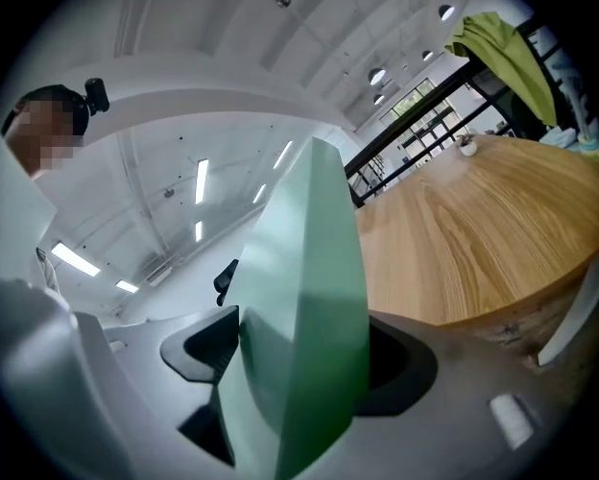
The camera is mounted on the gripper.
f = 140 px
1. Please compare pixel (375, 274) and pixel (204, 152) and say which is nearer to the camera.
Pixel (375, 274).
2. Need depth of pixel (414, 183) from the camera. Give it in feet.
About 1.7 feet.
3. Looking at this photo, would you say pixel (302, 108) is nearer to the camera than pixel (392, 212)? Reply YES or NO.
NO.
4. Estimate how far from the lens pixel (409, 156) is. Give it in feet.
About 16.0 feet.
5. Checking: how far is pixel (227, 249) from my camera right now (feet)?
About 17.6 feet.
